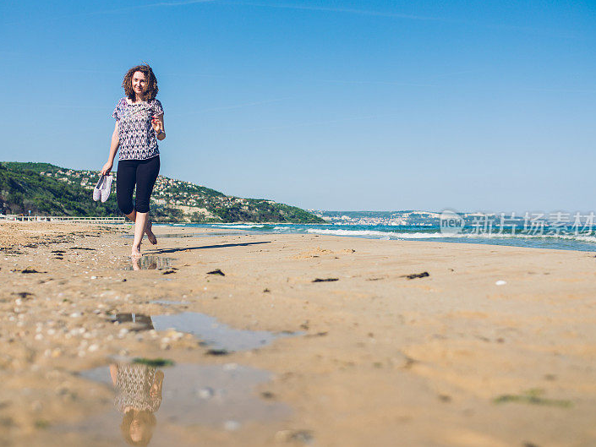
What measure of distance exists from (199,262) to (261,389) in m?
5.49

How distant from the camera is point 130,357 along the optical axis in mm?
2244

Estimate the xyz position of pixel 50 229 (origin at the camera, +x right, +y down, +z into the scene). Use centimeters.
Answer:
(-1405, 34, 2328)

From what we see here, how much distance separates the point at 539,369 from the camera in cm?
200

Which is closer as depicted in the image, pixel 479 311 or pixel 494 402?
pixel 494 402

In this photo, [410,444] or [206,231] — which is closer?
[410,444]

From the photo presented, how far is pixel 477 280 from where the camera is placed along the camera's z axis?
179 inches

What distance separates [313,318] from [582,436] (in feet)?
6.27

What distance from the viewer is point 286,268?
611cm

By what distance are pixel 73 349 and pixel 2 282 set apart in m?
2.72

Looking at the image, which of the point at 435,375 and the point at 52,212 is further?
the point at 52,212

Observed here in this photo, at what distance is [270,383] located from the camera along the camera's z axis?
6.18 ft

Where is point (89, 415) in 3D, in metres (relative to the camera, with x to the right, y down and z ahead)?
(-0.79, 0.72, 1.55)

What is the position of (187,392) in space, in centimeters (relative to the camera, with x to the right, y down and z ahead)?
(-48, 73, 178)

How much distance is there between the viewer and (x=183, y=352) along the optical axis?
91.5 inches

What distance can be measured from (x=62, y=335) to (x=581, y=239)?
19.3 meters

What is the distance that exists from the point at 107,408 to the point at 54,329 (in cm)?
131

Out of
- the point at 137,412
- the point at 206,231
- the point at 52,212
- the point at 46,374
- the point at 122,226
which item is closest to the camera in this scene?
the point at 137,412

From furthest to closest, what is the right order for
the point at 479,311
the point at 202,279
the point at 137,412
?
1. the point at 202,279
2. the point at 479,311
3. the point at 137,412

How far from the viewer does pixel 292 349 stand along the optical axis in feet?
7.82

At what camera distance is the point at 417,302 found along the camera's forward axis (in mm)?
3593

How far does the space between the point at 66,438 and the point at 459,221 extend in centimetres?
3848

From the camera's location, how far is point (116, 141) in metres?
7.64
